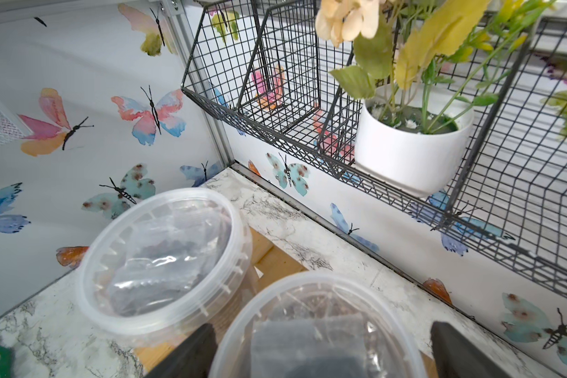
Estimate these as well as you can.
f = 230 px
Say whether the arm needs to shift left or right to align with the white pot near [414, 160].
That's right.

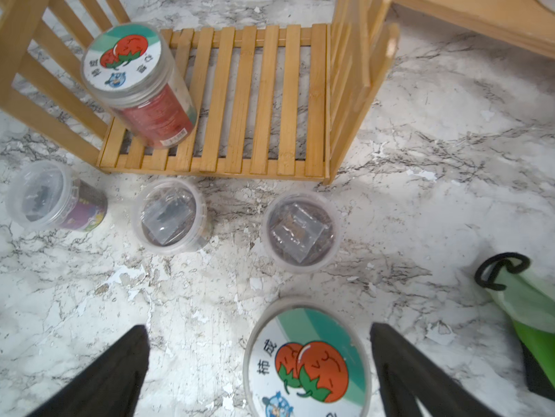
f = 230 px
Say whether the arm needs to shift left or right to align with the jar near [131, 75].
That's left.

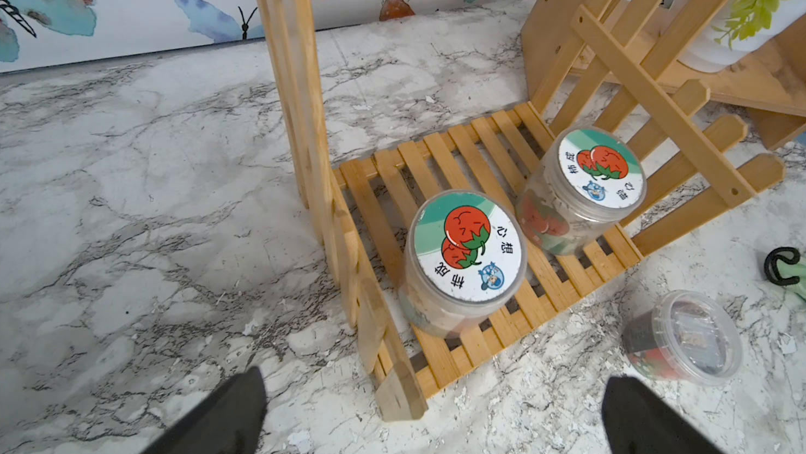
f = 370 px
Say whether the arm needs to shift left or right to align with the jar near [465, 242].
That's right.

